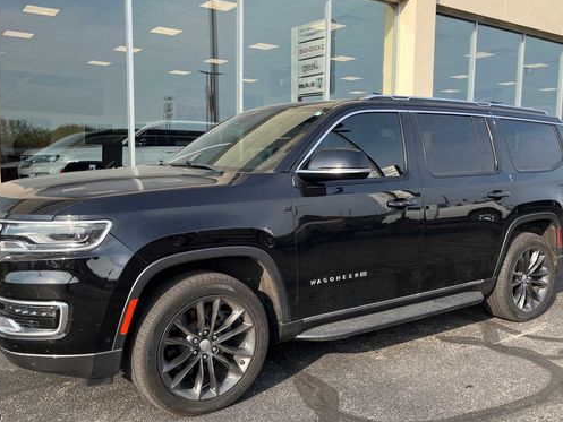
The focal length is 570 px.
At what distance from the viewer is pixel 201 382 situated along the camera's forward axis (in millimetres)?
3406

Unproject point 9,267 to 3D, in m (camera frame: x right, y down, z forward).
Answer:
(-1.45, 0.30, 3.05)

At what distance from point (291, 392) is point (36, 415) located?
157 cm

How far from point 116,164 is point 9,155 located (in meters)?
1.48

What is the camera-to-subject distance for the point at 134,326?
3.26 m

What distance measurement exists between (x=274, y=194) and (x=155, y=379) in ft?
4.30

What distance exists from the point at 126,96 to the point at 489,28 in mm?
8675

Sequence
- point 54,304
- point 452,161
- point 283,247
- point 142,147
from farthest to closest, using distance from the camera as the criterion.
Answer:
point 142,147 > point 452,161 > point 283,247 > point 54,304

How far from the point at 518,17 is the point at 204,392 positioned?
12236 mm

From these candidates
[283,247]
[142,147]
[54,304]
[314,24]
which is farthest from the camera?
[314,24]

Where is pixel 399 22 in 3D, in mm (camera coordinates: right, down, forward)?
(2286, -3666, 11089)

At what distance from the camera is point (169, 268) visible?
333 centimetres

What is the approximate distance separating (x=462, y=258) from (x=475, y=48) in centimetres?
936

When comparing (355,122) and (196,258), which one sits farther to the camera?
(355,122)

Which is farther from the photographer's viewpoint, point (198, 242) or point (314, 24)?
point (314, 24)

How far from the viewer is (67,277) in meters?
2.98

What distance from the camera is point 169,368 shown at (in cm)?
330

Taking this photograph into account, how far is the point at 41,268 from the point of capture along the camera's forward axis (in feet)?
9.82

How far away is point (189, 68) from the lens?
30.7 feet

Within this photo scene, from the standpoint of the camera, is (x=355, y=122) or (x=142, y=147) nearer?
(x=355, y=122)

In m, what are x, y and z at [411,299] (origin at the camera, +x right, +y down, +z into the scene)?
(1.00, 0.68, 4.32)

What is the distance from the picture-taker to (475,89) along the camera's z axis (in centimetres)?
1306

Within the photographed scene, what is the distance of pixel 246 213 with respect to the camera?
3.45m
